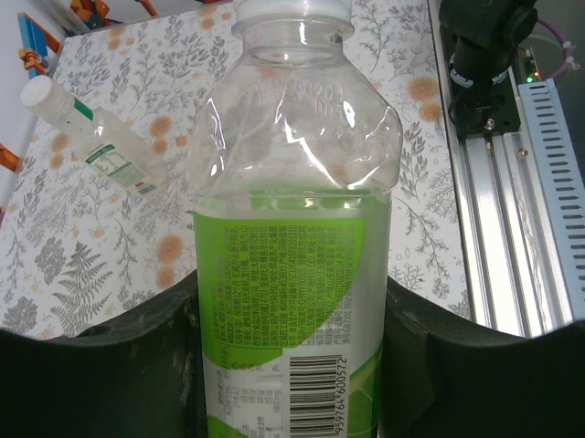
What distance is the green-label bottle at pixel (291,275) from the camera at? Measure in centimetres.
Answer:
8.0 centimetres
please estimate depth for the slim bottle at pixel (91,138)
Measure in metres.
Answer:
0.414 metres
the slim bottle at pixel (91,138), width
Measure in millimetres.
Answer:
68 millimetres
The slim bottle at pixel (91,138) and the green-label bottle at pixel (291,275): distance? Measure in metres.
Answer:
0.420 metres
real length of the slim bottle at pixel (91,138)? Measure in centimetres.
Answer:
19.4 centimetres
